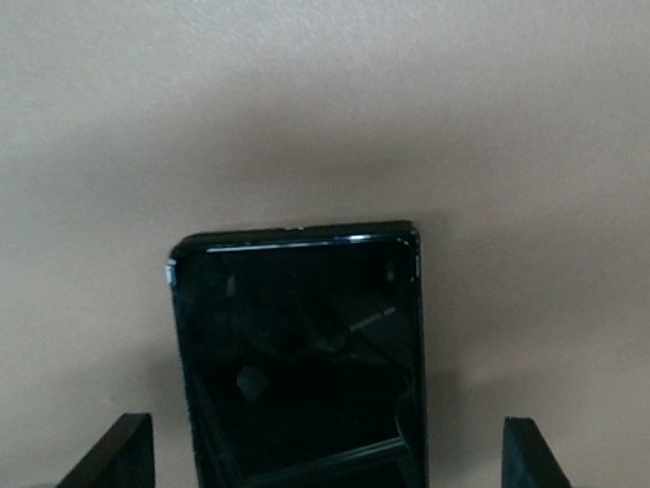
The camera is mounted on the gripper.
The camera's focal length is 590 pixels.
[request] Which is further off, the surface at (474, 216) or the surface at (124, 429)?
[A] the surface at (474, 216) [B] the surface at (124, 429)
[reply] [A]
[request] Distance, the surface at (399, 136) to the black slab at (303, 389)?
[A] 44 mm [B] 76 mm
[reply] [B]
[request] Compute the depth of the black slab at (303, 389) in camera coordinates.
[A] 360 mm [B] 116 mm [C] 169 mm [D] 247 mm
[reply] [C]
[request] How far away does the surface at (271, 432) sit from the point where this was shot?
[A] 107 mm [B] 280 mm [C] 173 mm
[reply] [C]
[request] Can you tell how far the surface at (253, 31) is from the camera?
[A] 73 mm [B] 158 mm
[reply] [B]
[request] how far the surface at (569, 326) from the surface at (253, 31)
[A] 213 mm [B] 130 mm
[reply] [B]
